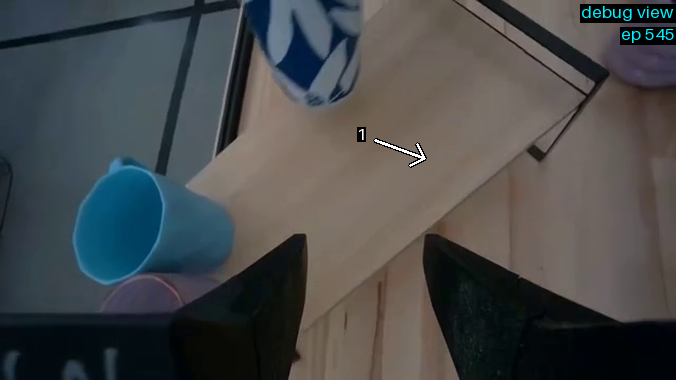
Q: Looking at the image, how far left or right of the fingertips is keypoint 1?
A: 2.4 inches right
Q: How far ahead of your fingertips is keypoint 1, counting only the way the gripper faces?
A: 7.3 inches
